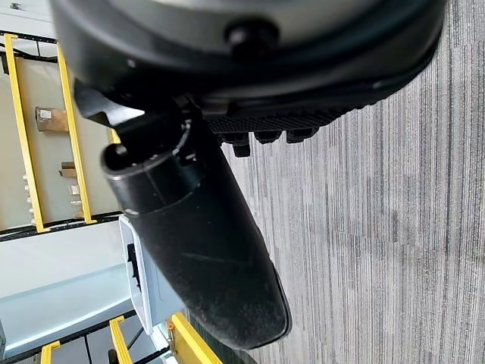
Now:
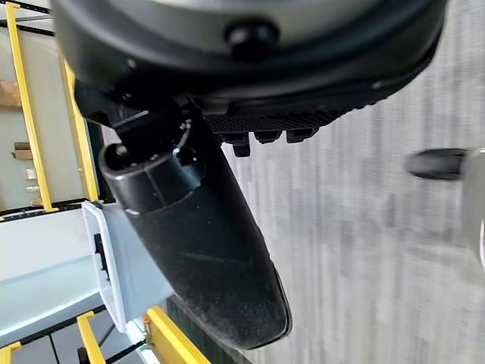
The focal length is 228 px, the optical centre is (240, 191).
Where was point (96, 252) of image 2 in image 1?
[129, 260]
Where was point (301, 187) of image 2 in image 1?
[312, 203]
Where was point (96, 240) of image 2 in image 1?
[129, 250]
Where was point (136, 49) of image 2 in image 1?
on the gripper
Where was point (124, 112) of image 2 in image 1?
on the gripper
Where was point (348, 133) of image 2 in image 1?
[357, 156]
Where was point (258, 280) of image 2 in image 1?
on the gripper
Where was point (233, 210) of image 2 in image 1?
on the gripper
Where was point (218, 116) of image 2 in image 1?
on the gripper
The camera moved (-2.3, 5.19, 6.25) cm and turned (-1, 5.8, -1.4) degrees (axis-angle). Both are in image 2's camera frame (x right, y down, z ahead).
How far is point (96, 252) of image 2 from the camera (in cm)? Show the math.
In image 1: (129, 260)
Lens distortion: small
With the camera's turn undone = (129, 260) rotated by (1, -5.8, 1.4) degrees = (98, 256)
Disparity in y = 256 − 252 = 4 px, too small to triangulate
Depth by eye ≈ 120.7 cm
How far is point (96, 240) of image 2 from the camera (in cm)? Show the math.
In image 1: (129, 250)
Lens distortion: small
With the camera's turn undone = (129, 250) rotated by (1, -5.8, 1.4) degrees = (98, 246)
Disparity in y = 246 − 240 = 6 px, too small to triangulate
Depth by eye ≈ 117.6 cm
